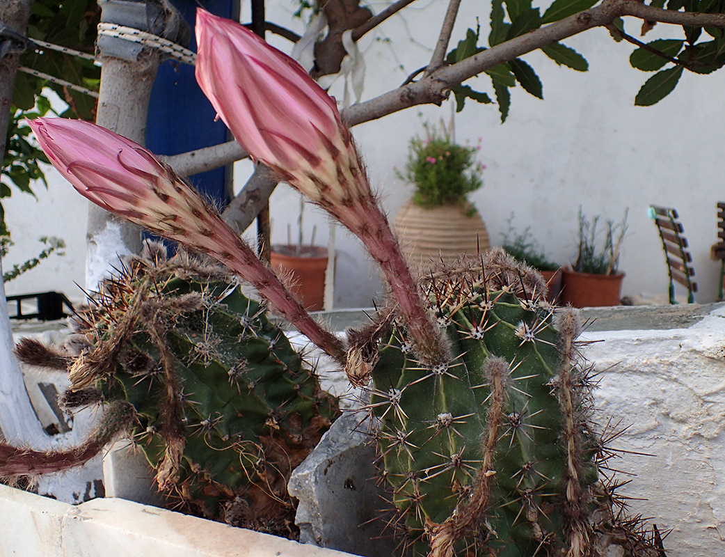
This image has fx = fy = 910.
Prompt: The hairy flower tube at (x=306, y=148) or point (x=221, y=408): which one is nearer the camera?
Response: The hairy flower tube at (x=306, y=148).

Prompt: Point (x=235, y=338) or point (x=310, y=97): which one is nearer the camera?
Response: Point (x=310, y=97).

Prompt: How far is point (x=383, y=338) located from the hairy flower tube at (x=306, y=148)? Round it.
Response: Approx. 7 inches.

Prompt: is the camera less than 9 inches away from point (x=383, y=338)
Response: Nope.

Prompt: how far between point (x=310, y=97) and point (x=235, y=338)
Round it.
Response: Approx. 9 inches.

